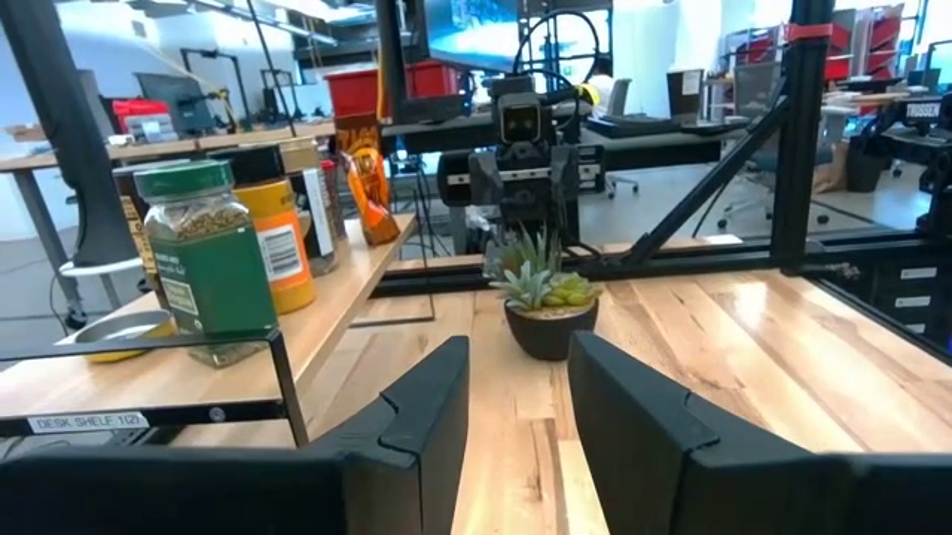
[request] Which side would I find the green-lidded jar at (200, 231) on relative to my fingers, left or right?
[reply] Left
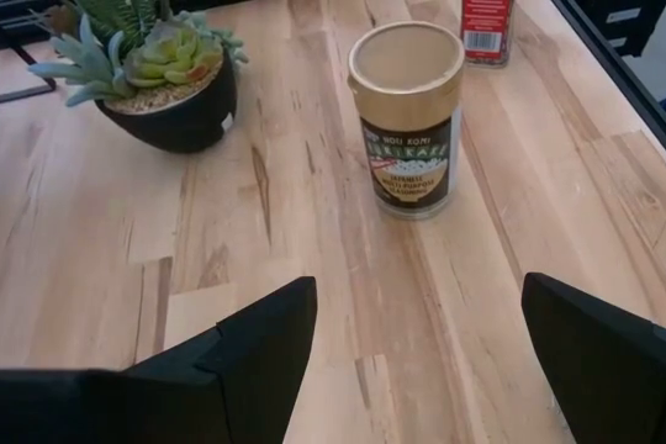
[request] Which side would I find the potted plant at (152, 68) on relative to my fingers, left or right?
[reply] Left
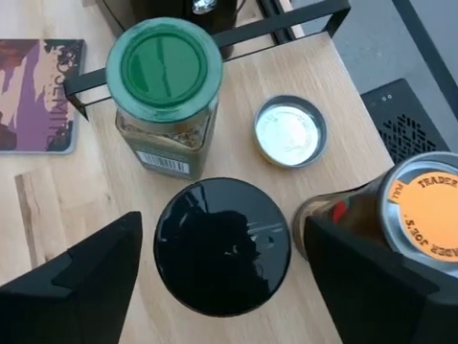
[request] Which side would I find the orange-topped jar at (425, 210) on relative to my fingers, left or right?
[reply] Right
